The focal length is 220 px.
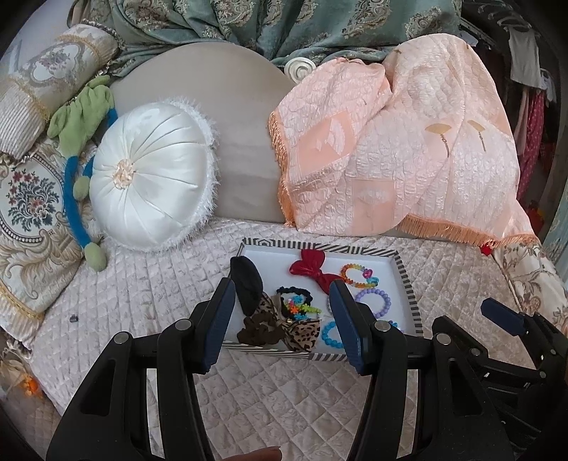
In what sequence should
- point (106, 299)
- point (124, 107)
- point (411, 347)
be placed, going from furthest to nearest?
point (124, 107)
point (106, 299)
point (411, 347)

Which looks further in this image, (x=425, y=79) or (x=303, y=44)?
(x=303, y=44)

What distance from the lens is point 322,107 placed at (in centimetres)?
42.4

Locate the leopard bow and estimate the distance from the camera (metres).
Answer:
[301,328], 0.283 metres

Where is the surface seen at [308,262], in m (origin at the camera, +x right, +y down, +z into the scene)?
(0.052, 0.057, 0.413)

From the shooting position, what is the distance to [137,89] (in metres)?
0.456

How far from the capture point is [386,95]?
0.409 meters

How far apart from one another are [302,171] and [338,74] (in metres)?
0.275

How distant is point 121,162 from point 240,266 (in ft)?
1.252

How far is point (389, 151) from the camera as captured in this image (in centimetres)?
42.7

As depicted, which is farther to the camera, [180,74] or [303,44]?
[303,44]

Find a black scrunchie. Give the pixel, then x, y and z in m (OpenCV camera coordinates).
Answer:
(288, 290), at (0.013, 0.103, 0.378)

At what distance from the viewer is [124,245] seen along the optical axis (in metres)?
0.442

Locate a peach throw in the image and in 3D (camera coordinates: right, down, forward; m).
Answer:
(390, 141), at (0.250, -0.208, 0.425)

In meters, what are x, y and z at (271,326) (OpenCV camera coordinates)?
(-0.014, 0.142, 0.310)

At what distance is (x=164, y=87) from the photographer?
0.449m

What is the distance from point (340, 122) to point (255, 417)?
1.786 ft

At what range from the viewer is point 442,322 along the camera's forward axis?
0.377 feet

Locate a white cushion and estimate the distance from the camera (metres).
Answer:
(150, 177), 0.399 metres

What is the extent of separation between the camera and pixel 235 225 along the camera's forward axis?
57.3cm

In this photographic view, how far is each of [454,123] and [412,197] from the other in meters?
0.247

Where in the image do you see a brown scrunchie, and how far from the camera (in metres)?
(257, 328), 0.297 metres
